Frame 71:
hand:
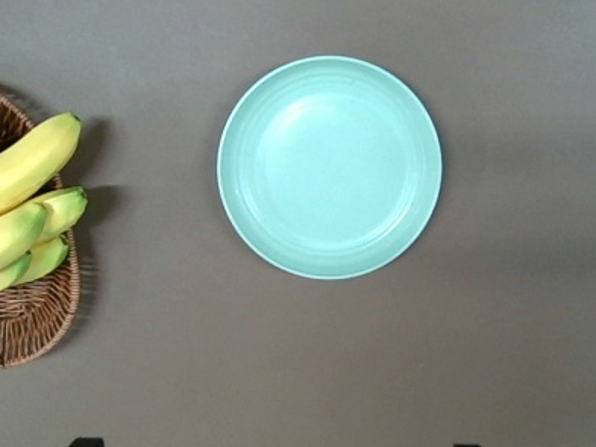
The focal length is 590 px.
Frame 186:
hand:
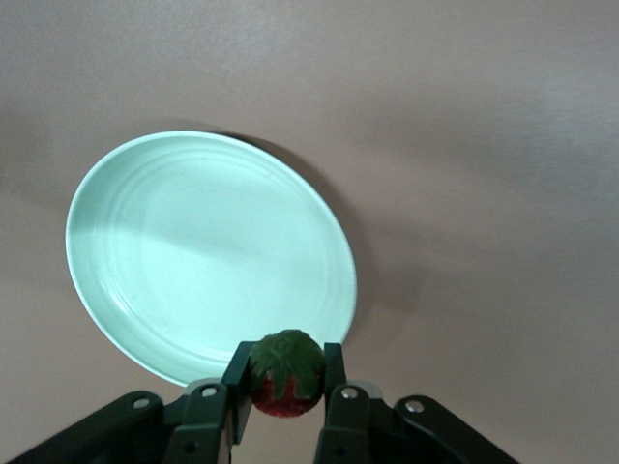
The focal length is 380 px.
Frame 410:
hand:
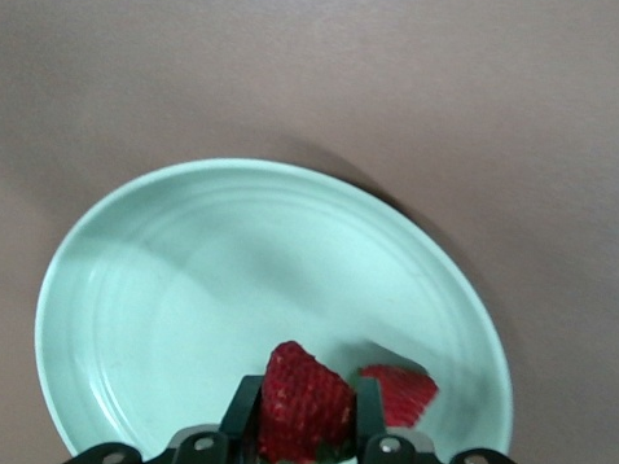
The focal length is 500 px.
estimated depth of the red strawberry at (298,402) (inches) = 5.4
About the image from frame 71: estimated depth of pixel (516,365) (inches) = 22.9
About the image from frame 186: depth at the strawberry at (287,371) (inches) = 5.1
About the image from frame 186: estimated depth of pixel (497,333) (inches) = 10.5
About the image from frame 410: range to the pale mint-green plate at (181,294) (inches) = 8.8
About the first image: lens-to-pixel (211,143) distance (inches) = 21.6
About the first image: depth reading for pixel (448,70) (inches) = 20.6
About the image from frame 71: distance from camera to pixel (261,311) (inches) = 23.0
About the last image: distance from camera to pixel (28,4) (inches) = 8.0
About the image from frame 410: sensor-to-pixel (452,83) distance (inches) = 7.0
